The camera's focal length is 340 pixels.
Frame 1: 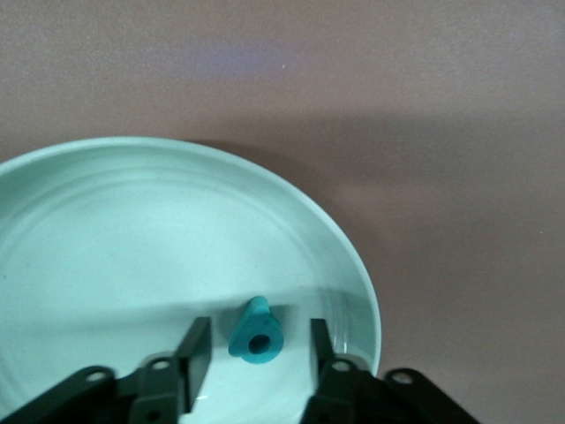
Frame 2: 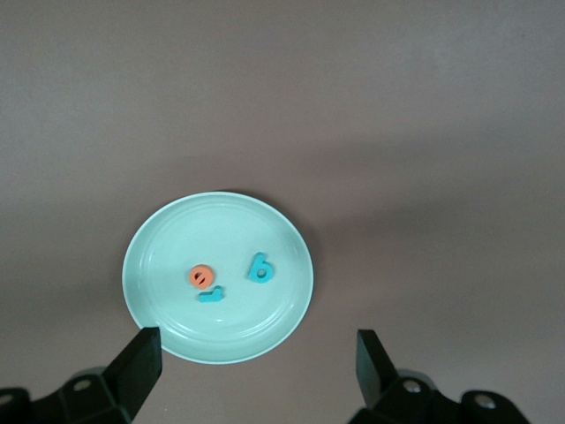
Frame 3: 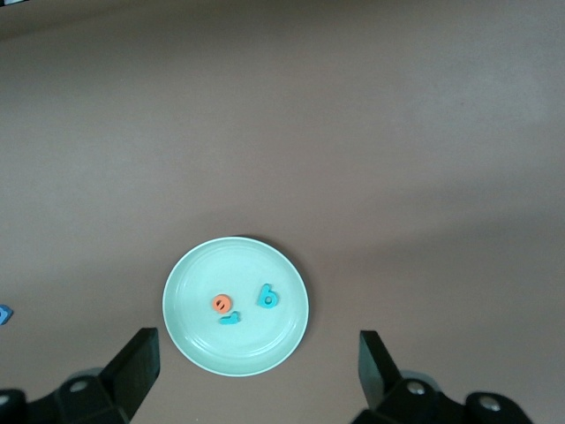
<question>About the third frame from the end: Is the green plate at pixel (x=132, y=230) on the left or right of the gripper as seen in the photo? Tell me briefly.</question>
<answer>Easy: left.</answer>
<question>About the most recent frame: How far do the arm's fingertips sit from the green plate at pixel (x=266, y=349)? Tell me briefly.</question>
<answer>Looks like 35.3 centimeters.</answer>
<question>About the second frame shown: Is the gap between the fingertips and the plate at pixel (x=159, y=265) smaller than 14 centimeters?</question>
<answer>No.</answer>
